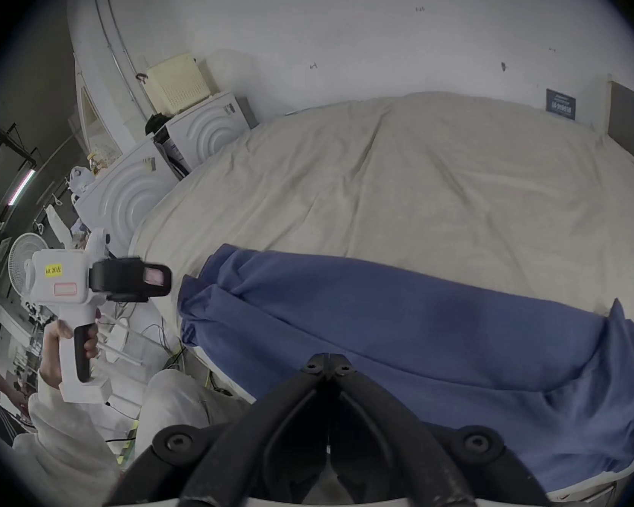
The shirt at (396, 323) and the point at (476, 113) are 687mm apart.
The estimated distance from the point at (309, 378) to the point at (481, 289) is 178mm.
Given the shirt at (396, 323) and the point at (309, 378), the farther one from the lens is the shirt at (396, 323).
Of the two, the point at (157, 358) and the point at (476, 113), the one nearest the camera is the point at (476, 113).
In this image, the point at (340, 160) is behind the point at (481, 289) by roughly 248mm.
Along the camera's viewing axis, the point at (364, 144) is 433mm out.
